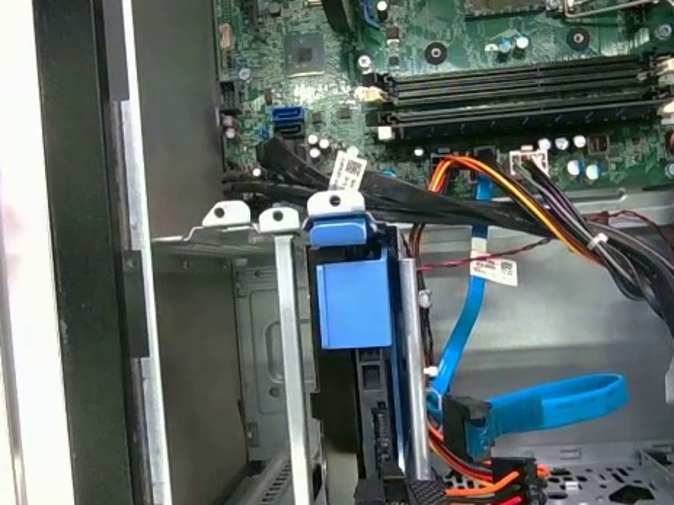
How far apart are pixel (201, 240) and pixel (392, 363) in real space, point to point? 3.0 inches.
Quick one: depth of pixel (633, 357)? 12.3 inches.
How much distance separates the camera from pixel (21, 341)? 14.2 inches.
